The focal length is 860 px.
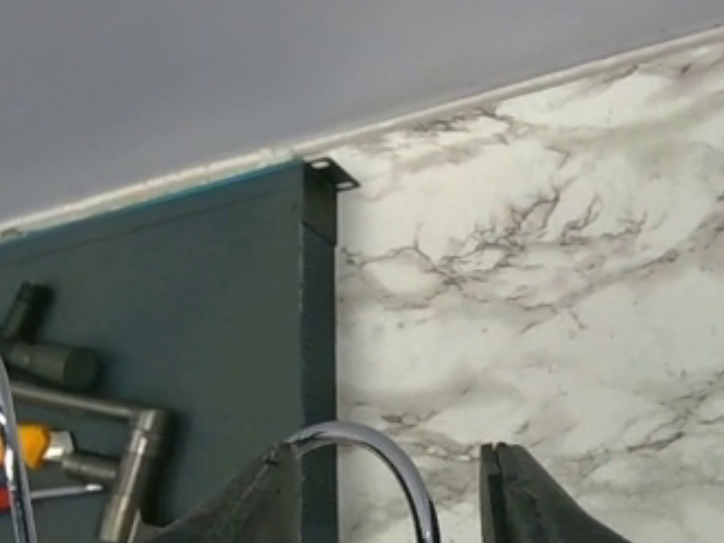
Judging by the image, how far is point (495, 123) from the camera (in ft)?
1.83

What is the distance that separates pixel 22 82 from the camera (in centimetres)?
58.4

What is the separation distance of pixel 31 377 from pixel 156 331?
93mm

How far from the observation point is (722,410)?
16.99 inches

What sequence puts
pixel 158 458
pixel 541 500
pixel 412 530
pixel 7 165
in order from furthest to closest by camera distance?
pixel 7 165
pixel 158 458
pixel 412 530
pixel 541 500

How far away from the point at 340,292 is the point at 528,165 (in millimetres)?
146

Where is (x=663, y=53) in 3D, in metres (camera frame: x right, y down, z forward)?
(0.183, -0.132, 0.519)

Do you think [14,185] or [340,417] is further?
[14,185]

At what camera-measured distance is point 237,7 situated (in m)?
0.52

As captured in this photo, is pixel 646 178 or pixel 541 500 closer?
pixel 541 500

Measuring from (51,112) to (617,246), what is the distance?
39.1 cm

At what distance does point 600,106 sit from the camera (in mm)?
527

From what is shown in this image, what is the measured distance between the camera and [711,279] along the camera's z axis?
45.8 cm

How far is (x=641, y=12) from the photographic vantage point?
0.51m

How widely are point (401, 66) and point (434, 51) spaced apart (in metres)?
0.03

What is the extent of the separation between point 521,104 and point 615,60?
6.3cm

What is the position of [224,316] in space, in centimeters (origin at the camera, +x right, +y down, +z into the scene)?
(-8.7, 2.9, 55.4)

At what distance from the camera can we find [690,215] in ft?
1.56

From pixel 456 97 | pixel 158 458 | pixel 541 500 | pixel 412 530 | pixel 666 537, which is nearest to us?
pixel 541 500

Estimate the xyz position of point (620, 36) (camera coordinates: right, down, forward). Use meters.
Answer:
(0.157, -0.142, 0.524)

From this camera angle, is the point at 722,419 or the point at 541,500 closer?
the point at 541,500

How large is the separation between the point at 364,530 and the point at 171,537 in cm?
42.3

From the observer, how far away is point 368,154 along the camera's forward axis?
59.9cm
